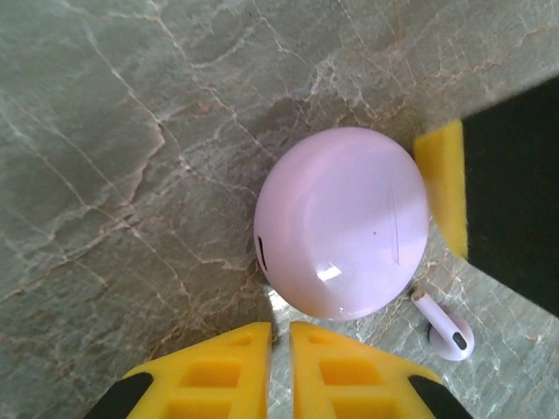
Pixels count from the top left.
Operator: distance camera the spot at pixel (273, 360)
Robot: about 98 mm
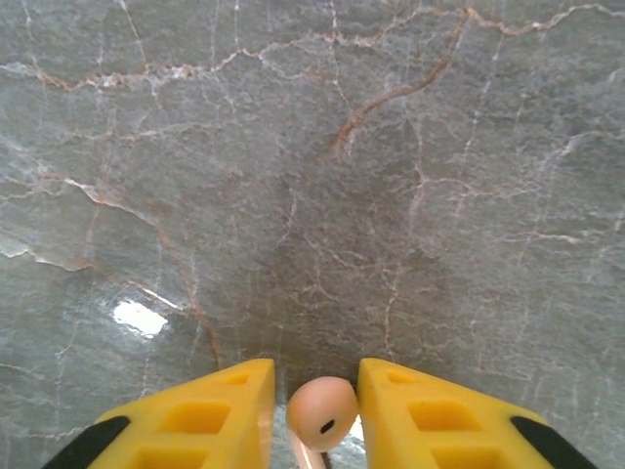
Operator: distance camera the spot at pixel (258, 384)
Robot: about 75 mm
